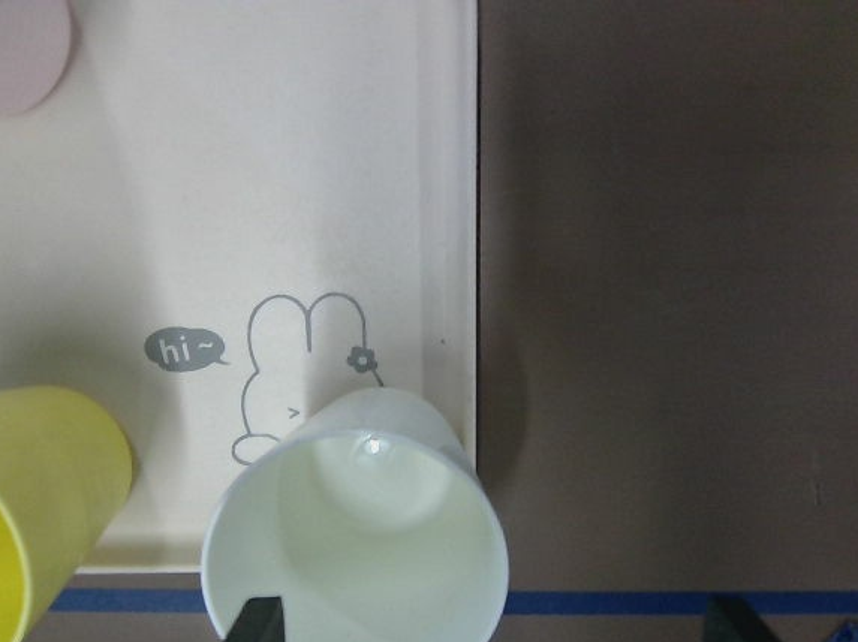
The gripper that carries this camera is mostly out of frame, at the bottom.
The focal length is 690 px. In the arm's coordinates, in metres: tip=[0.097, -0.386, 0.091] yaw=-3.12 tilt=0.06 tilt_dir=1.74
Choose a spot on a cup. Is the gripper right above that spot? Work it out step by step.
Cup: pixel (364, 523)
Going straight down, the gripper lands at: (495, 575)
Offset right in the image ≈ -0.044 m
Offset up in the image ≈ -0.020 m (as if seen from straight overhead; perspective puts the point's pixel above the landing spot)
Image right, in the arm's axes = (cos(yaw), sin(yaw)) = (cos(-3.12), sin(-3.12)) = (-1.000, -0.022)
Image up, in the arm's axes = (-sin(yaw), cos(yaw)) = (0.022, -1.000)
Move = offset right × image right + offset up × image up = -0.044 × (-1.000, -0.022) + (-0.020) × (0.022, -1.000) = (0.044, 0.021) m
Goal = tip + move = (0.097, -0.386) + (0.044, 0.021) = (0.141, -0.365) m
Length of the move = √(0.044² + 0.021²) = 0.049 m
Lined up (within 0.02 m)? 0.049 ≥ 0.02, so no
